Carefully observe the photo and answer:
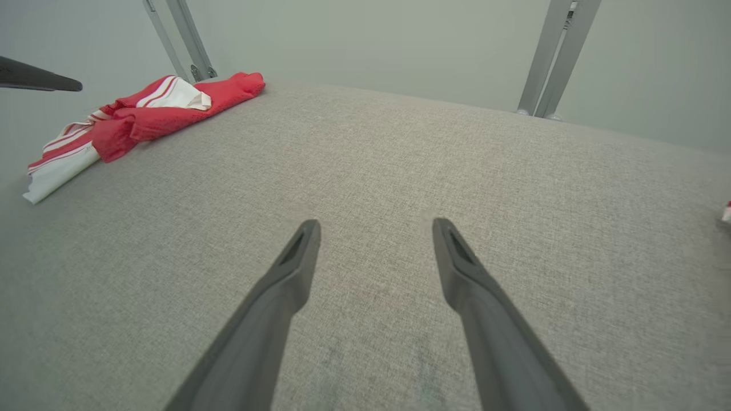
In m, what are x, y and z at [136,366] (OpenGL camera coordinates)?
(-0.147, -0.104, -0.173)

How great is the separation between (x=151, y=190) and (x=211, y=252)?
0.121 m

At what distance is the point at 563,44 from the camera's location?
0.508 meters

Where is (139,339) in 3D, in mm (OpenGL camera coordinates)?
(-152, -91, -182)

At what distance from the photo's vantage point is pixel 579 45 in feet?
1.634

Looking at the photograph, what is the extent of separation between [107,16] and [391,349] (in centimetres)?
95.5

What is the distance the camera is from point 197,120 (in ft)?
1.190

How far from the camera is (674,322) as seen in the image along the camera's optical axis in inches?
6.13

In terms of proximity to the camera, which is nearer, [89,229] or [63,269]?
[63,269]

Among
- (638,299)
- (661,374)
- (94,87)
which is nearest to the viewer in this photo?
(661,374)

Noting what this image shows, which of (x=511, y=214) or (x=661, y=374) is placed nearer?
(x=661, y=374)

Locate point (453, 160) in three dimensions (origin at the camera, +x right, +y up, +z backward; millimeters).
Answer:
(87, 43, -275)

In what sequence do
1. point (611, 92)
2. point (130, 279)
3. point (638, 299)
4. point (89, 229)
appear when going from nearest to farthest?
point (638, 299) < point (130, 279) < point (89, 229) < point (611, 92)

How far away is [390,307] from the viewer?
0.581ft

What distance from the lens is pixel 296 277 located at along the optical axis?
0.081m

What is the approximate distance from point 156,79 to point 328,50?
506 mm

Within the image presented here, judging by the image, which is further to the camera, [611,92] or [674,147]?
[611,92]

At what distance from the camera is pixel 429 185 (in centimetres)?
24.9

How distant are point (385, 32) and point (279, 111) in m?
0.404

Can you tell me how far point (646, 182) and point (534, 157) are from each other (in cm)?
9.6

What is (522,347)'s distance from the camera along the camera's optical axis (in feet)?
0.200

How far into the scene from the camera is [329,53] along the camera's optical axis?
729 mm

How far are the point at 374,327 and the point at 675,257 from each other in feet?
0.706
